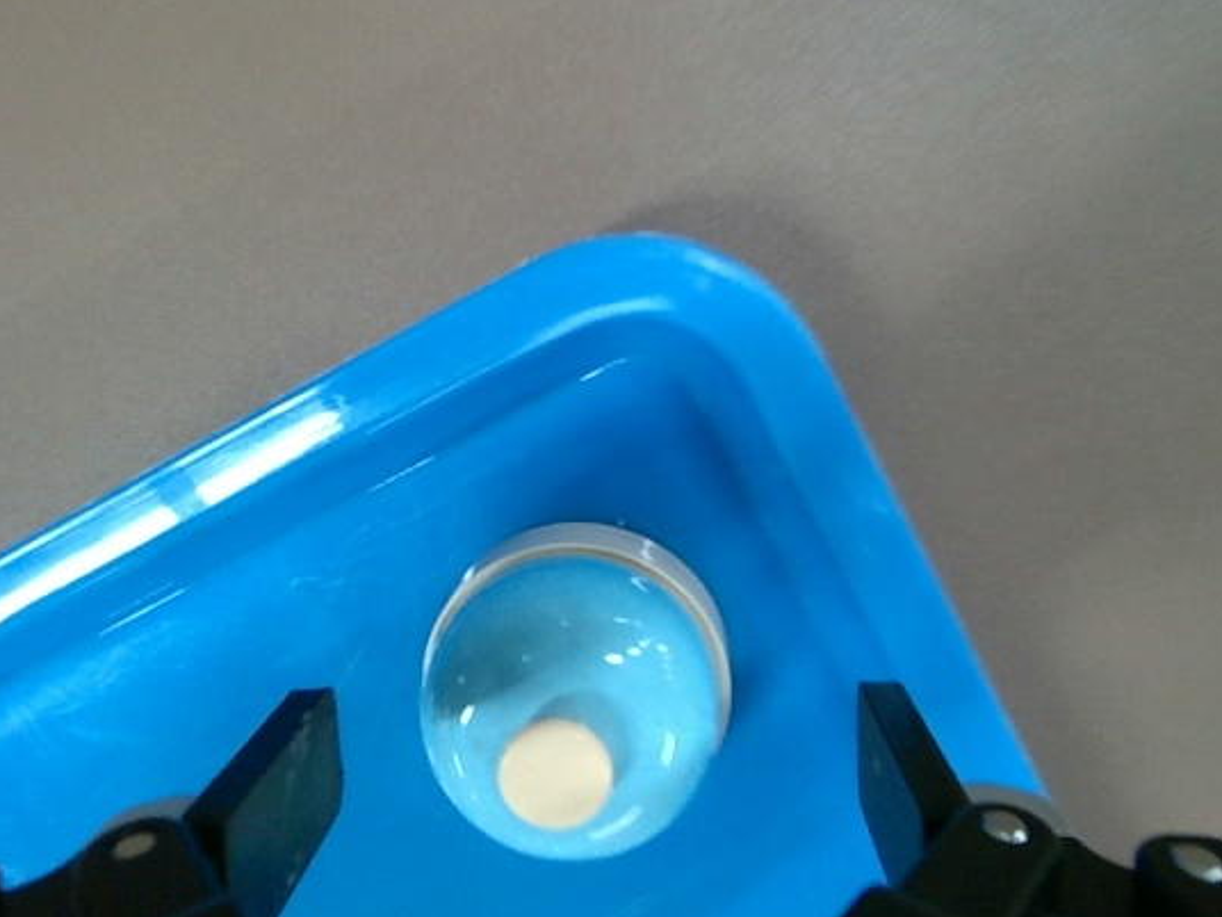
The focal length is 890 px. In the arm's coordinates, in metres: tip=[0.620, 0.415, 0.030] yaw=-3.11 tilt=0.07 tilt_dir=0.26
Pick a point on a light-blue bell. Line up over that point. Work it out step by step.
Light-blue bell: at (575, 692)
Spot straight below the gripper: (597, 701)
Gap right in the picture ≈ -0.003 m
Gap up in the picture ≈ 0.005 m
Picture right, in the arm's axes = (cos(yaw), sin(yaw)) = (cos(-3.11), sin(-3.11)) = (-1.000, -0.032)
Picture up, in the arm's axes = (-sin(yaw), cos(yaw)) = (0.032, -1.000)
Move = gap right * picture right + gap up * picture up = -0.003 * (-1.000, -0.032) + 0.005 * (0.032, -1.000) = (0.003, -0.005) m
Goal = tip + move = (0.620, 0.415) + (0.003, -0.005) = (0.623, 0.410) m
Length of the move = sqrt(0.003^2 + (-0.005)^2) = 0.006 m
Lined up before moving (within 0.02 m)? 0.006 < 0.02, so yes
